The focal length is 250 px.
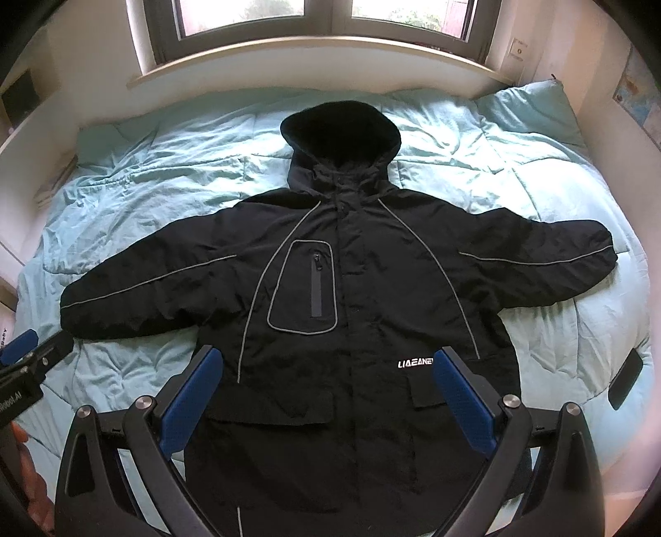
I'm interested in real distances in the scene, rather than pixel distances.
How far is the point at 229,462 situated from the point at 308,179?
52.4 cm

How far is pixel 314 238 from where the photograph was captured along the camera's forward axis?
1.494 feet

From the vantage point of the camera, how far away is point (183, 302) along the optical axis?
365mm

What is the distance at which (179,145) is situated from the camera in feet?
1.87

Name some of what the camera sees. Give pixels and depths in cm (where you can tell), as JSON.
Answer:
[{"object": "large black hooded jacket", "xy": [355, 298], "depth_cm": 40.9}, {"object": "pillow", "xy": [533, 112]}, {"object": "window sill", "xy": [314, 43]}]

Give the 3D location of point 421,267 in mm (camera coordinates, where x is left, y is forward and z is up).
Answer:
(-165, 436, 14)

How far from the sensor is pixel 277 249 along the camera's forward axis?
1.432ft

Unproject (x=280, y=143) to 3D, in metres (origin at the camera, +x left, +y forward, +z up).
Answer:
(0.124, 0.584, 0.340)

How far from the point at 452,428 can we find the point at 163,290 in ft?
1.72

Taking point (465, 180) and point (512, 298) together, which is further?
point (465, 180)

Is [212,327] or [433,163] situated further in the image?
[433,163]

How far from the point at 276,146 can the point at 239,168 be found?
4.51 inches

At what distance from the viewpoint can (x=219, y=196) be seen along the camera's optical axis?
1.627 feet

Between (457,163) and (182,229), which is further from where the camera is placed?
(457,163)

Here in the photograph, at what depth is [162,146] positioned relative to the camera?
57.7 centimetres

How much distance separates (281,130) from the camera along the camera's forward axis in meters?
0.49

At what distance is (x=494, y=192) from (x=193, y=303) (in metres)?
0.71

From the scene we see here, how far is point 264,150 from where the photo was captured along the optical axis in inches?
22.19
